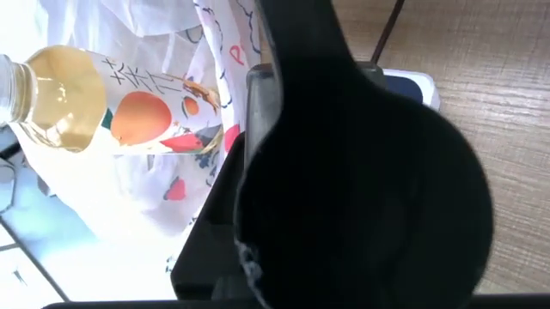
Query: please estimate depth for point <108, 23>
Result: 310 mm
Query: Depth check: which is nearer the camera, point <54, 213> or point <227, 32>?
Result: point <227, 32>
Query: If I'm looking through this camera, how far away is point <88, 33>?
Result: 300 mm
